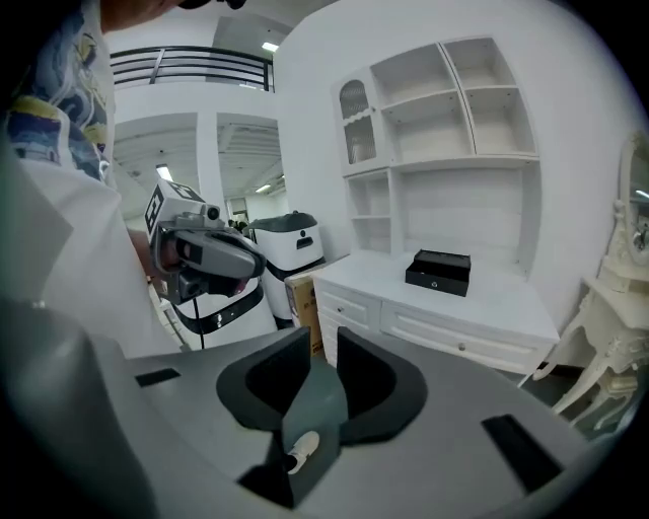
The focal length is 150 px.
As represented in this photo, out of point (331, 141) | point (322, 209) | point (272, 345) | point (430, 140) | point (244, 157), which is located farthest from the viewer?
point (244, 157)

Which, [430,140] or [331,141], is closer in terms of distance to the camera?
[430,140]

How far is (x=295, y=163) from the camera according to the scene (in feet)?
4.879

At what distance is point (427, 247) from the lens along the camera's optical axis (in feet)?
2.794

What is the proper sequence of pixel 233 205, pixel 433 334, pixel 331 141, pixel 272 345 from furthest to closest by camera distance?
pixel 233 205 > pixel 331 141 > pixel 433 334 > pixel 272 345

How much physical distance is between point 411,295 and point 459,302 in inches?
6.61

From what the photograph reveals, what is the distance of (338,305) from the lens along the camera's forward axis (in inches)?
27.59

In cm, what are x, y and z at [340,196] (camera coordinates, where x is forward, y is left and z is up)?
(121.4, -11.5, 50.2)

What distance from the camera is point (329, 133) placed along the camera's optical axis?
1.071 meters

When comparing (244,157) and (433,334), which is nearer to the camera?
(433,334)

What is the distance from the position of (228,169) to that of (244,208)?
1239 millimetres

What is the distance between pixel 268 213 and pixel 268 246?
11.635 feet

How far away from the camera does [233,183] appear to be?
3768mm

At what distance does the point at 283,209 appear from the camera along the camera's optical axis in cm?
416.2

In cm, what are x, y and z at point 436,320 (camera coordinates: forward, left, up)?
(39.0, -33.8, -19.7)

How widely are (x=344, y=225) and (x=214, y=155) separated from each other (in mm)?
1456

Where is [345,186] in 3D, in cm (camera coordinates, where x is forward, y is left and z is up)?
(87.6, -11.5, 42.9)

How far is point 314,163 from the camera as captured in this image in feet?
4.254

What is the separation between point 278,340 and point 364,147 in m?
0.957

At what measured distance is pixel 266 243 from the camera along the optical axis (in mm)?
1077

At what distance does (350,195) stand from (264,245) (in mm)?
704

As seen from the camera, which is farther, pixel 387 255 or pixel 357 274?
pixel 387 255

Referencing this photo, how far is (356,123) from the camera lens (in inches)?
27.05
